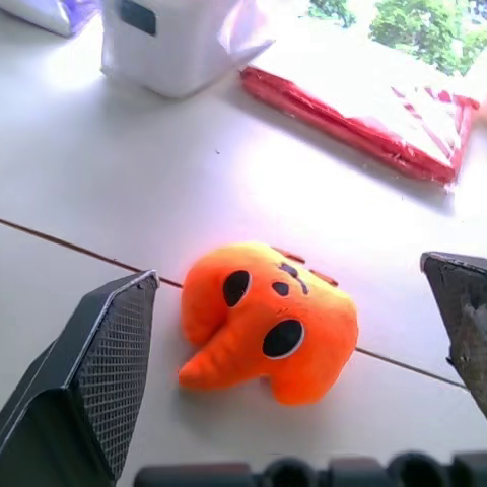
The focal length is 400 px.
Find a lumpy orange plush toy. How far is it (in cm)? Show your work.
Location: (265, 317)
Edge pixels: (181, 308), (357, 337)
Size in pixels = √((357 − 181)² + (337 − 308)²) = 178 px
Real size ≈ 8.5 cm
Depth = focal length × real size ÷ size in pixels = 400 × 8.5 ÷ 178 = 19.1 cm
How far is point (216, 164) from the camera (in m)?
0.298
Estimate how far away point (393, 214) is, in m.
0.321
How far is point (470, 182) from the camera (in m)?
0.384
